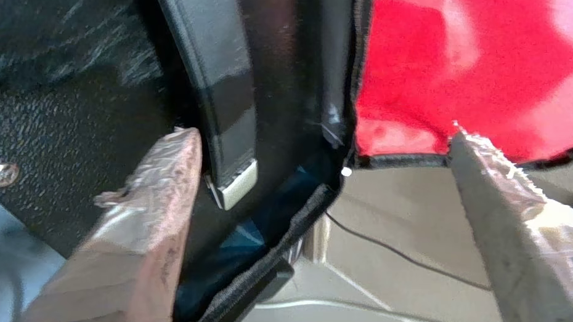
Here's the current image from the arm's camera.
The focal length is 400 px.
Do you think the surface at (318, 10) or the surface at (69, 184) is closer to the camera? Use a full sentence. Between the surface at (318, 10) and the surface at (69, 184), the one that comes first in depth is the surface at (69, 184).
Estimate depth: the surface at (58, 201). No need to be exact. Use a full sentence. The depth at the surface at (58, 201) is 132 mm.
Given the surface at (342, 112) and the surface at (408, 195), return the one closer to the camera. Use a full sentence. Between the surface at (342, 112) and the surface at (408, 195), the one closer to the camera is the surface at (342, 112).
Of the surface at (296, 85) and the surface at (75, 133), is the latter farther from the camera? No
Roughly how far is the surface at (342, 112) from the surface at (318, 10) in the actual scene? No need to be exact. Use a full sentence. As the crow flies, the surface at (342, 112) to the surface at (318, 10) is 81 mm.
